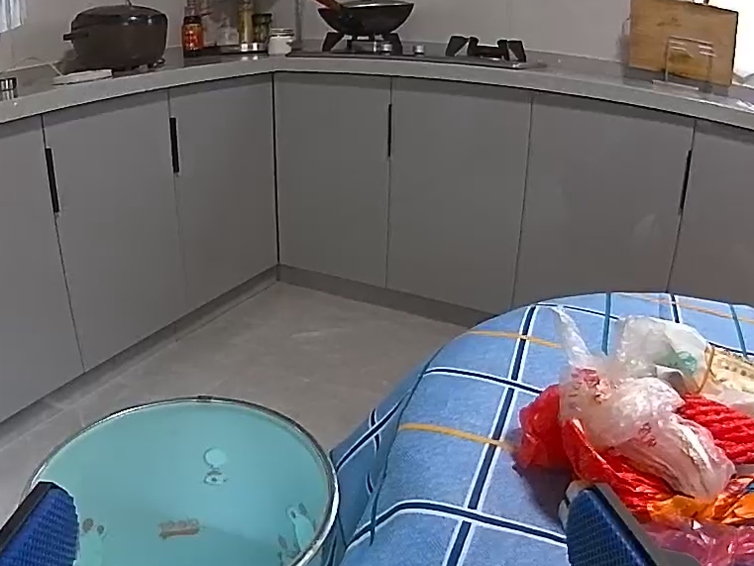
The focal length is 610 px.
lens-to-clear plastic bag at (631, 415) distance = 0.299 m
